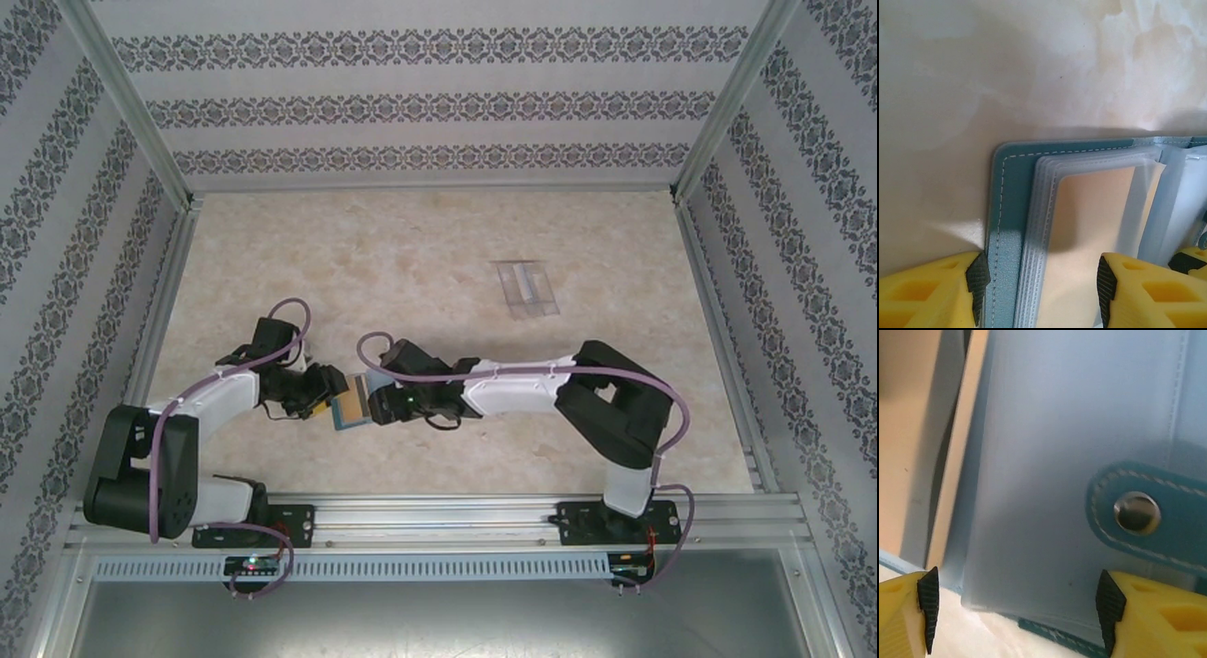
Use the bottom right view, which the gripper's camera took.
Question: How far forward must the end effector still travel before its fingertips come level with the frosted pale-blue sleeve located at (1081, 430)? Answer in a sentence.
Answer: The approach-axis offset between the TCP and the frosted pale-blue sleeve located at (1081, 430) is 1.6 centimeters.

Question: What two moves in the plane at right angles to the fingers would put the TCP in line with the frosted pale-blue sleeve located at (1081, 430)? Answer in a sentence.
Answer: The alignment correction needed for the frosted pale-blue sleeve located at (1081, 430) in the end effector's frame is 1.8 centimeters to the right and 4.3 centimeters up.

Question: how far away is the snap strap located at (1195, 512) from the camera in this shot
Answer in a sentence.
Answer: From the viewpoint of this photo, the snap strap located at (1195, 512) is 7.0 centimeters away.

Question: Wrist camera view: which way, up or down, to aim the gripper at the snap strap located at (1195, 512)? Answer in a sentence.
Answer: In the camera picture, the jaws need to travel toward the snap strap located at (1195, 512) by going up.

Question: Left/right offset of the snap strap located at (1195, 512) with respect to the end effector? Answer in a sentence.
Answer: Compared with the fingertips, the snap strap located at (1195, 512) sits off to the side by 3.9 centimeters to the right.

